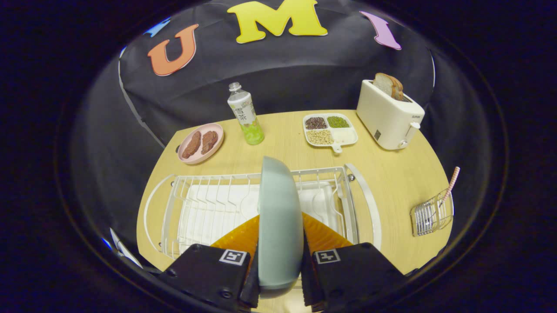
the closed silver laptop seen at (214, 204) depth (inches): can't see any closed silver laptop
the point at (320, 209) z-depth (inches): 10.3
camera-to-point at (240, 60) distance (inches): 15.3
pixel of the wooden table: (391, 182)
